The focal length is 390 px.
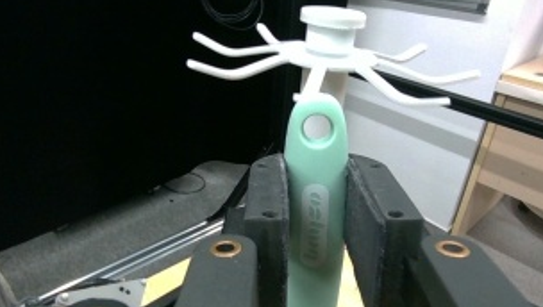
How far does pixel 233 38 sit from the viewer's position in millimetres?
1632

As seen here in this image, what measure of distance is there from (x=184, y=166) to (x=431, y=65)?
1113mm

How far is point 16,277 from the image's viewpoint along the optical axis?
1.32m

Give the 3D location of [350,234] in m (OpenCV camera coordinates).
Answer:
(0.021, 0.021, 0.100)

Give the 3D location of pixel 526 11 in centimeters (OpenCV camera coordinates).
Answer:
(81.1, -45.3, 121.7)

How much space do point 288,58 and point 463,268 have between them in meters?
0.10

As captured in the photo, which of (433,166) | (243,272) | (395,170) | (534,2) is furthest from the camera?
(395,170)

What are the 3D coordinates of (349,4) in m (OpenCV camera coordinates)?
(0.329, -0.631, 1.645)

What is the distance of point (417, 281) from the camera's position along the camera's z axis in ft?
0.23

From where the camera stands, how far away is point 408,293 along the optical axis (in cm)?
7.6

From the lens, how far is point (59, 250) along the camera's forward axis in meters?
1.45

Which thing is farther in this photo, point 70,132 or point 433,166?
point 433,166

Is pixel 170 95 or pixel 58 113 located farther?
pixel 170 95

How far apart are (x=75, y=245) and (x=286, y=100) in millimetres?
992

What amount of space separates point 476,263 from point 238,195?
161.8 centimetres

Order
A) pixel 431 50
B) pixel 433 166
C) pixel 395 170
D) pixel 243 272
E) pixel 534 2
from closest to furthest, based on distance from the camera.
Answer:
pixel 243 272 < pixel 534 2 < pixel 431 50 < pixel 433 166 < pixel 395 170

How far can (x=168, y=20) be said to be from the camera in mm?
1407

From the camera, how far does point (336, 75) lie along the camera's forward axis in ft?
0.49

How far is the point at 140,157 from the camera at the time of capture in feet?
5.17

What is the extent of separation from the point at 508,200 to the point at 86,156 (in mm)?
1997

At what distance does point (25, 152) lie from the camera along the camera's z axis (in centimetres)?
125.2

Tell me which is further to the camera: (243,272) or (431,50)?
(431,50)

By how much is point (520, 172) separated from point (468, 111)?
458 mm
